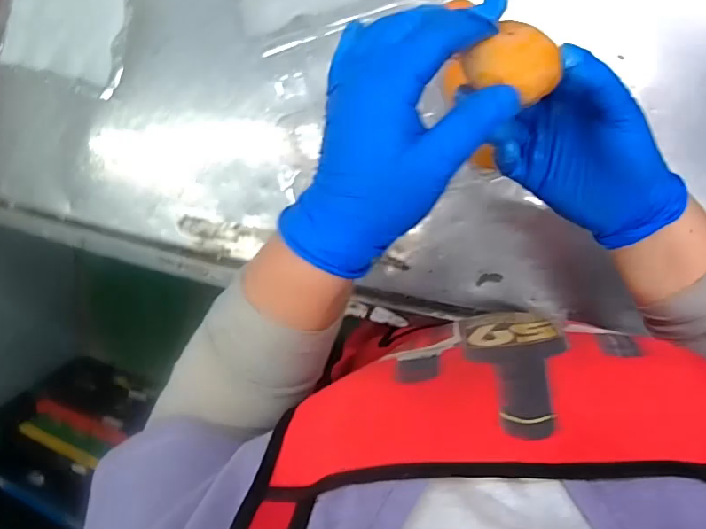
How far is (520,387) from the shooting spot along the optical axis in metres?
0.244

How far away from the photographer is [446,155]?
0.863 ft

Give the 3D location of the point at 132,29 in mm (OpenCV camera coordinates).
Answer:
(-231, -238, 494)

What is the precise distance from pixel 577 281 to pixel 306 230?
0.339 m

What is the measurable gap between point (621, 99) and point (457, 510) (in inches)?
9.05

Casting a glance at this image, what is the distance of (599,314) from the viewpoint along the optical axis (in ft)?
1.681

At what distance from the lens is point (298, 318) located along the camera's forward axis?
29.6 cm

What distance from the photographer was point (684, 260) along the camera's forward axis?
0.293 meters

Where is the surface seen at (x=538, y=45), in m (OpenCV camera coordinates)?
(0.097, -0.114, 0.258)

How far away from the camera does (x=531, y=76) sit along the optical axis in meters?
0.260

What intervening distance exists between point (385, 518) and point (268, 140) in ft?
1.278

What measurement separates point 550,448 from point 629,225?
0.158 meters

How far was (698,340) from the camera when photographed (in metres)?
0.310

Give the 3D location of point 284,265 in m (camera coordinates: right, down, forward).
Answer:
(-0.036, 0.001, 0.288)

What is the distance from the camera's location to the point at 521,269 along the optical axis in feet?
1.666

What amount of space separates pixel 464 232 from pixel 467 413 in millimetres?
295

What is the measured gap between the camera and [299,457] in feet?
0.777
